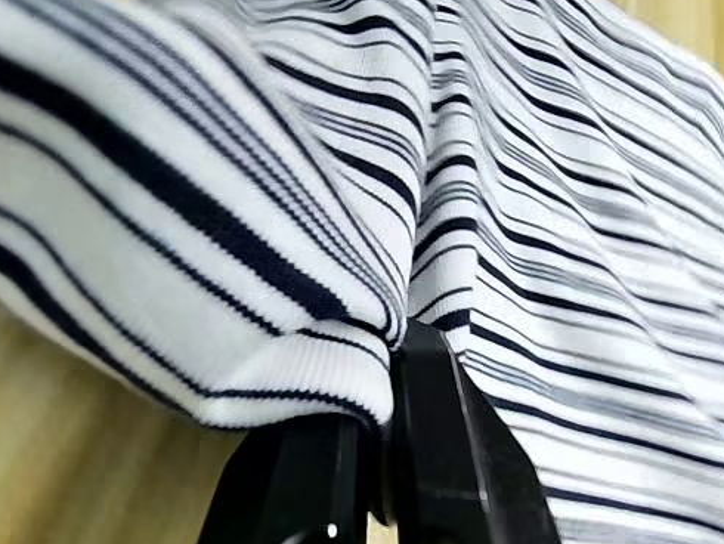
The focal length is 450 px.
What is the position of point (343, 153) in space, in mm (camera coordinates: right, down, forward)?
(-4, -29, 113)

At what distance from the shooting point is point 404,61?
133 mm

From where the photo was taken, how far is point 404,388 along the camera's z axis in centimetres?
6.2

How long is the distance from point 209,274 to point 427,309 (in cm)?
6.3

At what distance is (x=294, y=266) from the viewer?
0.064 m

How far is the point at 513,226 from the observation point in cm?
15.4

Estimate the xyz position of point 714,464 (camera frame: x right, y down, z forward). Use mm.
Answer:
(126, 69, 149)

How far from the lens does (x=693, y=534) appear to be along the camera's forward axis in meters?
0.141

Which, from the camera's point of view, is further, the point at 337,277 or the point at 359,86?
the point at 359,86

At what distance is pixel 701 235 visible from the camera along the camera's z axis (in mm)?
211

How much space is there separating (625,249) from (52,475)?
196 mm

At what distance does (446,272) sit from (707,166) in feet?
0.665

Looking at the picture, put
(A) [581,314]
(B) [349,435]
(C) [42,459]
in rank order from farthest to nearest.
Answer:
(A) [581,314]
(C) [42,459]
(B) [349,435]

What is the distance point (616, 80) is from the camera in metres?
0.221

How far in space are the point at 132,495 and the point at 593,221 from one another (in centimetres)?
17.7

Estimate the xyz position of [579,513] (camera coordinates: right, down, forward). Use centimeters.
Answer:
(6.7, 7.4, 13.0)

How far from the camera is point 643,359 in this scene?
0.493 feet

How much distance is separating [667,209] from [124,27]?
0.225m

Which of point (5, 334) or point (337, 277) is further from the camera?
point (5, 334)

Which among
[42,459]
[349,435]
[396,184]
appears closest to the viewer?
[349,435]

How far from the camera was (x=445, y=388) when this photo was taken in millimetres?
62

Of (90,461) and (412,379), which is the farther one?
(90,461)

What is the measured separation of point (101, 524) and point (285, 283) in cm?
6.7
